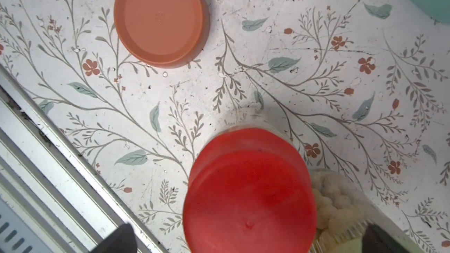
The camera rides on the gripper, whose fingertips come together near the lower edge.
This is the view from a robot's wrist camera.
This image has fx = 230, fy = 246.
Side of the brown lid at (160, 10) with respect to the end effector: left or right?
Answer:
Left, I think.
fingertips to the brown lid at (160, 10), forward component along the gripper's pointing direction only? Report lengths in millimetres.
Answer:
160 mm forward.
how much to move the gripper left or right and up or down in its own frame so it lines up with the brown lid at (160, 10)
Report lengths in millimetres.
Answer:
You'd move 82 mm left and 67 mm up.
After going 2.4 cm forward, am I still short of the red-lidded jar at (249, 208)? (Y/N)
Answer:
N
